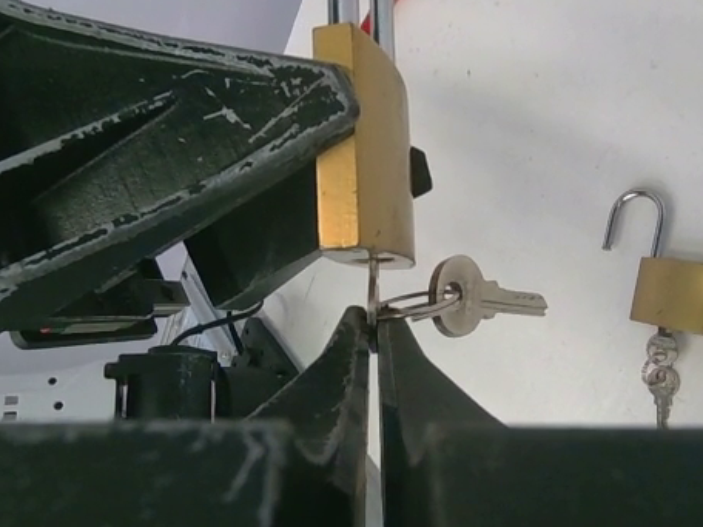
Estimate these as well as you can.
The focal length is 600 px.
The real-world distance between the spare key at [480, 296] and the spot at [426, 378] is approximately 0.061 meters.
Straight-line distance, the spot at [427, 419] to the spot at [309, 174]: 0.105 meters.
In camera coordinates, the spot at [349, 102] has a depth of 0.109 meters.
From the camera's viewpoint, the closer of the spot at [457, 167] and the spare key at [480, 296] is the spare key at [480, 296].
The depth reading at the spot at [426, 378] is 0.097 meters.
